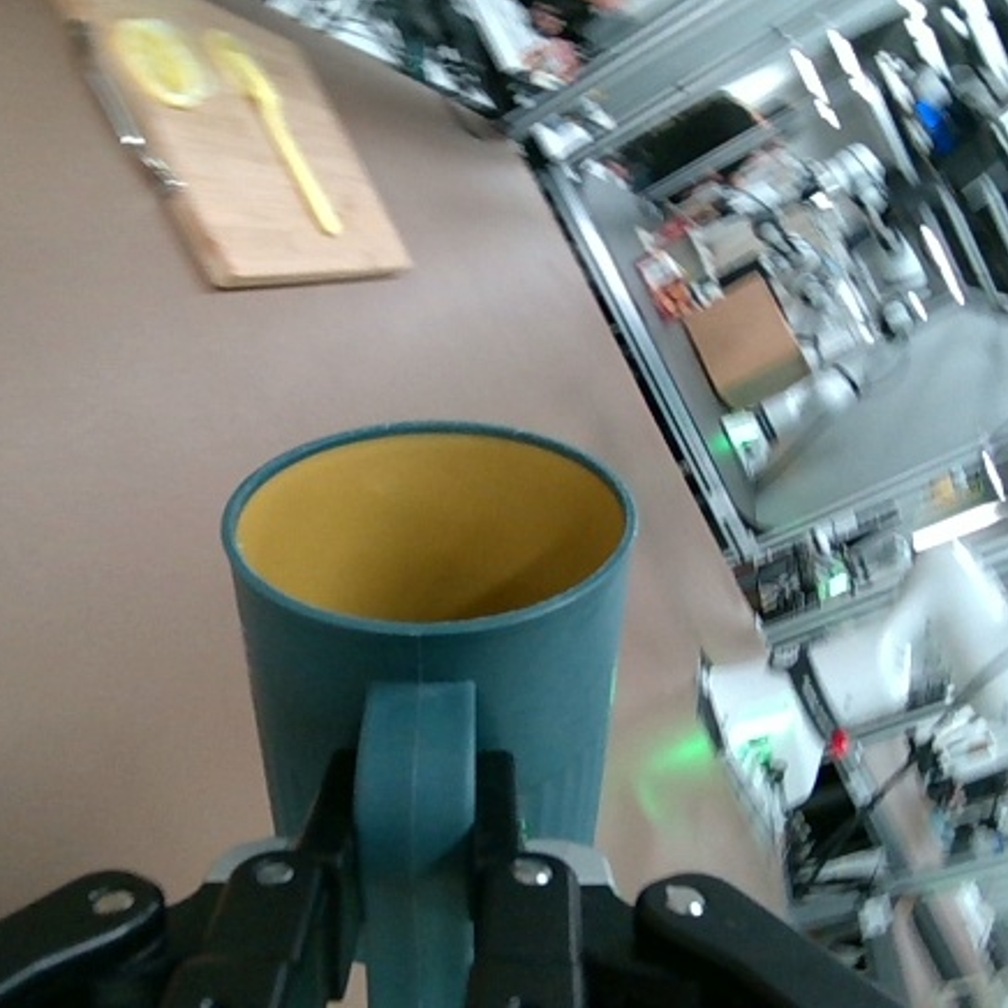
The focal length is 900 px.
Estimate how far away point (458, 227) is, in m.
1.150
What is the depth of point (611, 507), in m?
0.181
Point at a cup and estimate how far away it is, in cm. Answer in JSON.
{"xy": [431, 569], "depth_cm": 21.1}
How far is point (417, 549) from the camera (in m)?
0.210
